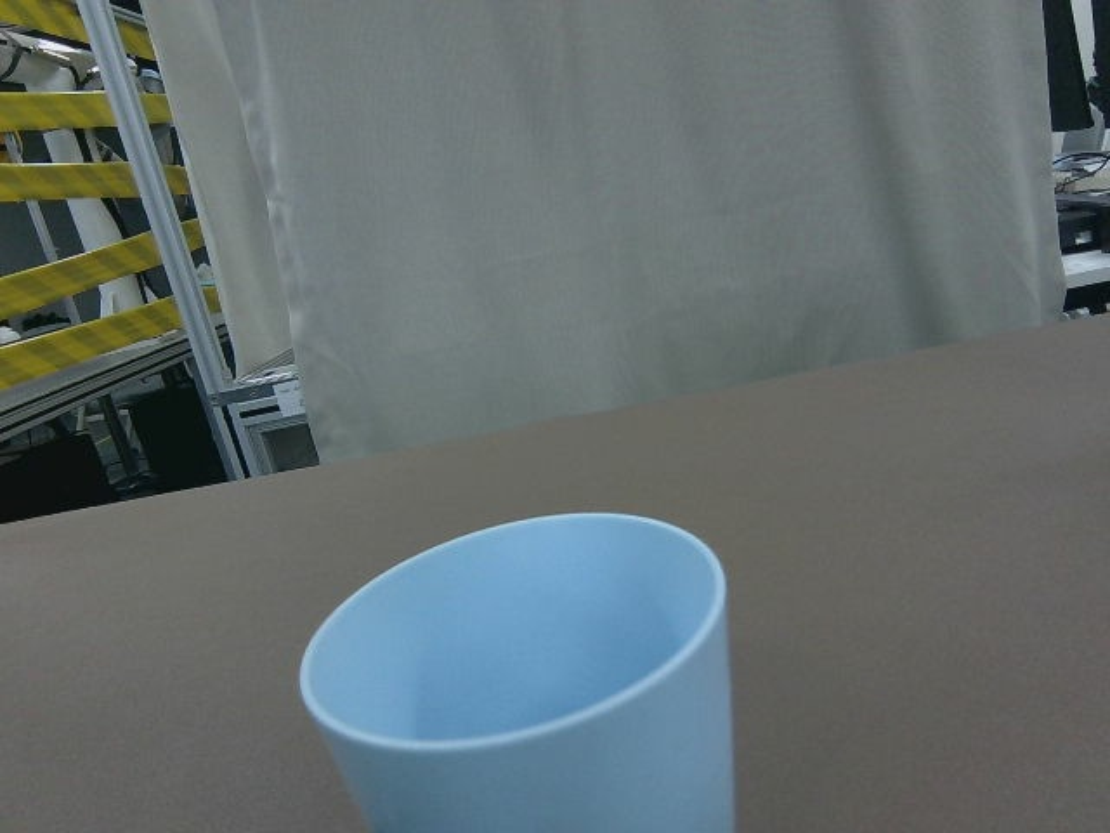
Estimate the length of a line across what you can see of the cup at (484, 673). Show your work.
Actual span ≈ 7.5 cm
Endpoints: (300, 673), (727, 673)
Span in the image = 727 − 300 = 427 px
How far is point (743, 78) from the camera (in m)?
1.041
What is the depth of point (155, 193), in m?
1.122
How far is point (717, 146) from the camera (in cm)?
106.3
